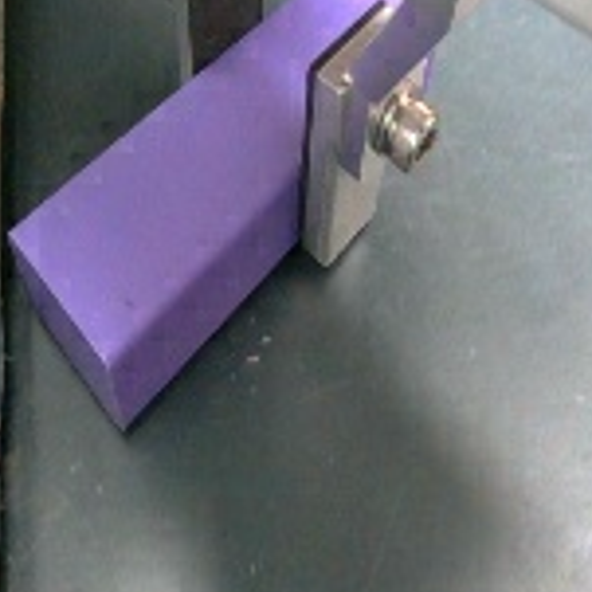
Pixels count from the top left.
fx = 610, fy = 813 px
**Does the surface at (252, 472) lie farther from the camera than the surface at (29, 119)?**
Nope.

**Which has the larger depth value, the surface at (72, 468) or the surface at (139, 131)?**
surface at (139, 131)

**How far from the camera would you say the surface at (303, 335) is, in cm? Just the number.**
13.5

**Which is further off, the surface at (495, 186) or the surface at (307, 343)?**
surface at (495, 186)

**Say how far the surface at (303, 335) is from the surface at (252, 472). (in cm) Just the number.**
2.6

